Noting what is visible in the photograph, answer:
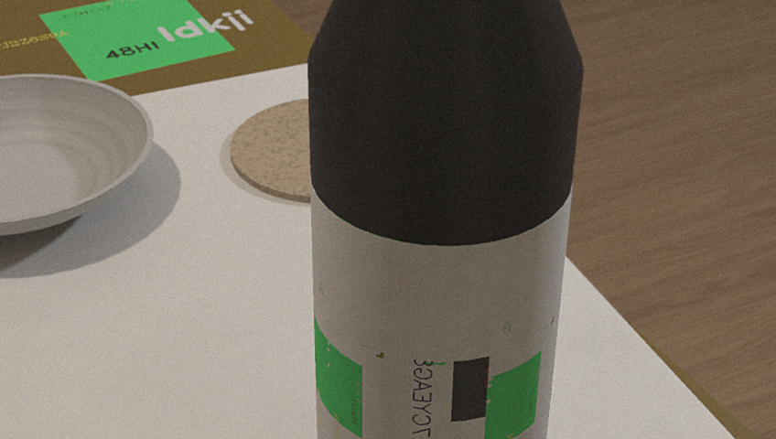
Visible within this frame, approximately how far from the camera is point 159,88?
0.75 m

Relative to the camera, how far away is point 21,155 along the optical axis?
676mm

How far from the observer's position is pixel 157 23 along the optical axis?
815 mm

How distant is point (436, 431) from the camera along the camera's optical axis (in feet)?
1.30

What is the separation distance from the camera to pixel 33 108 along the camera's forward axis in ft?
2.28

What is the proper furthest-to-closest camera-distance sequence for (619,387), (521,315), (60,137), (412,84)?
(60,137) → (619,387) → (521,315) → (412,84)

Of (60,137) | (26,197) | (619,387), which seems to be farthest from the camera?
(60,137)

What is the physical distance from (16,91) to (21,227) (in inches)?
5.02

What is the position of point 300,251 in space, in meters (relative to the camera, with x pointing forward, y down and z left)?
(0.616, 0.015, 0.040)

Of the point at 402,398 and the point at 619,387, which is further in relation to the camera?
the point at 619,387

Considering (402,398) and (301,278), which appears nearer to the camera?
(402,398)

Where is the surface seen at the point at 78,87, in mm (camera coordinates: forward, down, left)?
(692, -68, 159)

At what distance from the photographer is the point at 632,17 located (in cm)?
240.8

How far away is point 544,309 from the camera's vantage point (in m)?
0.39

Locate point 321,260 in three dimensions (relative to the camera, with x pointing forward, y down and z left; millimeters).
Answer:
(389, 12, 19)

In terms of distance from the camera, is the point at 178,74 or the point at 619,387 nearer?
the point at 619,387

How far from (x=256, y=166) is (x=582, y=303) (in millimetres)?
183

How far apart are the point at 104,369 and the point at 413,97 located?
0.26m

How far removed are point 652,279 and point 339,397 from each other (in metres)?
1.39

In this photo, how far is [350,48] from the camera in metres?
0.35

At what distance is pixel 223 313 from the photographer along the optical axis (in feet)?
1.90

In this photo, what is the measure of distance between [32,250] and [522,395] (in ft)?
0.97

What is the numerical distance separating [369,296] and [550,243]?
5.3 centimetres
